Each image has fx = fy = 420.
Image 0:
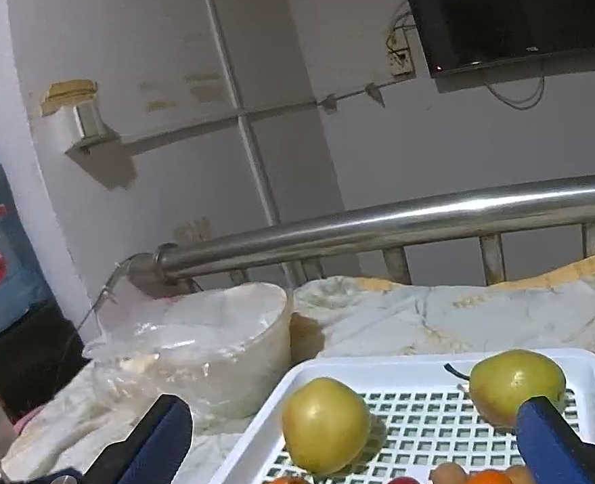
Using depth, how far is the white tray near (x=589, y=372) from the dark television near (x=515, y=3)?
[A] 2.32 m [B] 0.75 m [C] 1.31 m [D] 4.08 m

C

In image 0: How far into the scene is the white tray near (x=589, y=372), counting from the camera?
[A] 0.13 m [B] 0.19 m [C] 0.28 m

C

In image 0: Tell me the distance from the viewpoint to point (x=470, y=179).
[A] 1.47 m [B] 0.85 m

A

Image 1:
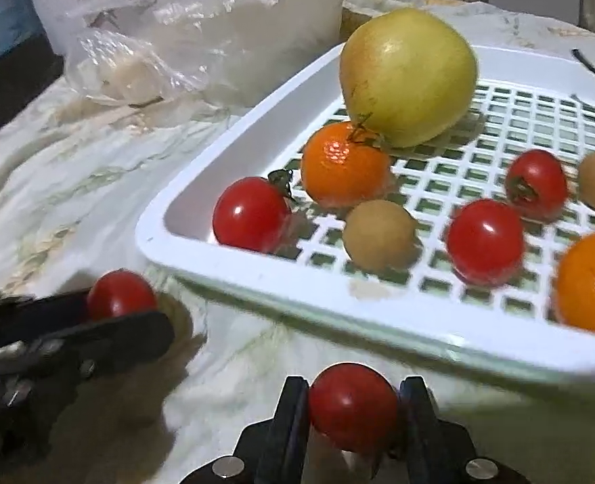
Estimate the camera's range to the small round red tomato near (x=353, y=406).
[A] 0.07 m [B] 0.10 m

B

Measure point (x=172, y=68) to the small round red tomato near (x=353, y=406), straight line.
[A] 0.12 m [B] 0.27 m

B

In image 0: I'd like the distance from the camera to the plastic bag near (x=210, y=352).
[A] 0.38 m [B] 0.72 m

A

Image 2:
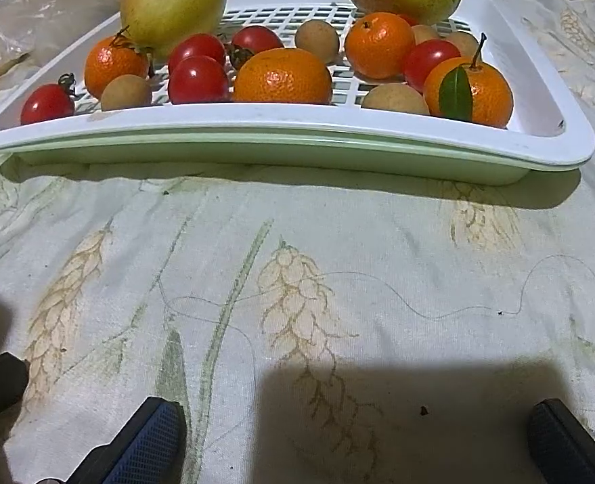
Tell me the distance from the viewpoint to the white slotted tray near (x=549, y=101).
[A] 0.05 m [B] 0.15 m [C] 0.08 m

B

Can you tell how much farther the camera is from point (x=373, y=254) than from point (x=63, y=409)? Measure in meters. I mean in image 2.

0.03 m.

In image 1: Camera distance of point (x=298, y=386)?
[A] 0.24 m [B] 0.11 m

B

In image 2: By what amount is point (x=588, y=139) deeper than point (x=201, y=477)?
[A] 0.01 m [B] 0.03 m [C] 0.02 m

B

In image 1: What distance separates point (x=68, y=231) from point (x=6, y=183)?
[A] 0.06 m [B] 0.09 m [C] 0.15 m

C

